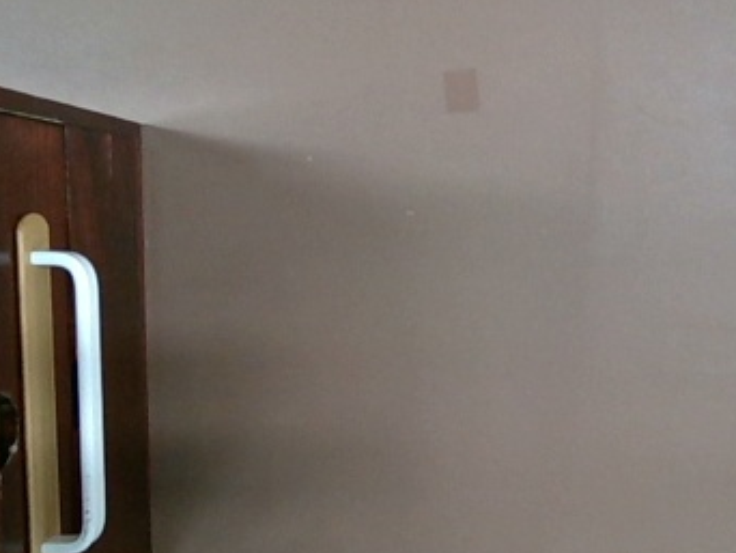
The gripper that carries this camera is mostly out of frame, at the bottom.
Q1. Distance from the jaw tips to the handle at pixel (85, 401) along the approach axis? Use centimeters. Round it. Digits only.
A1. 29

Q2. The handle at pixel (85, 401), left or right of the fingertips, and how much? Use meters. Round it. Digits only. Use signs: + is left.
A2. 0.18

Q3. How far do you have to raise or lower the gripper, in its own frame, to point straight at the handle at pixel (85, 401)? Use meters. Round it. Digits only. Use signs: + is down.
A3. 0.07

